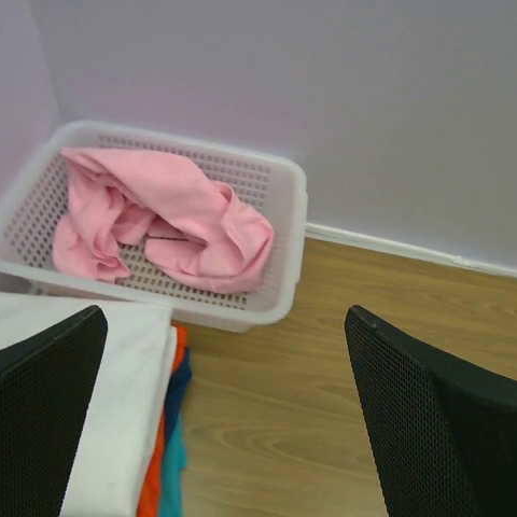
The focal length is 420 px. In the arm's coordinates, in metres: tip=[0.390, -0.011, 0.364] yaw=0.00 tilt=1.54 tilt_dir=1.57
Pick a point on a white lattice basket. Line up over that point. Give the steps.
White lattice basket: at (295, 215)
Where the gripper would land: (187, 495)
Gap right in the image ≈ 0.106 m
Gap up in the image ≈ 0.291 m
Image right, in the arm's axes = (cos(yaw), sin(yaw)) = (cos(0.00), sin(0.00)) = (1.000, 0.000)
Image up, in the arm's axes = (-sin(yaw), cos(yaw)) = (0.000, 1.000)
Move = gap right × image right + gap up × image up = 0.106 × (1.000, 0.000) + 0.291 × (0.000, 1.000) = (0.106, 0.291) m
Goal = tip + move = (0.390, -0.011) + (0.106, 0.291) = (0.496, 0.280) m
Distance to move = √(0.106² + 0.291²) = 0.310 m
Lined up already (within 0.02 m)? 0.310 ≥ 0.02, so no
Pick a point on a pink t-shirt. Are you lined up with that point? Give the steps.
Pink t-shirt: at (168, 215)
Where the gripper would land: (187, 495)
Gap right in the image ≈ -0.051 m
Gap up in the image ≈ 0.309 m
Image right, in the arm's axes = (cos(yaw), sin(yaw)) = (cos(0.00), sin(0.00)) = (1.000, 0.000)
Image up, in the arm's axes = (-sin(yaw), cos(yaw)) = (0.000, 1.000)
Move = gap right × image right + gap up × image up = -0.051 × (1.000, 0.000) + 0.309 × (0.000, 1.000) = (-0.051, 0.309) m
Goal = tip + move = (0.390, -0.011) + (-0.051, 0.309) = (0.339, 0.298) m
Distance to move = √((-0.051)² + 0.309²) = 0.313 m
Lined up (within 0.02 m)? 0.313 ≥ 0.02, so no
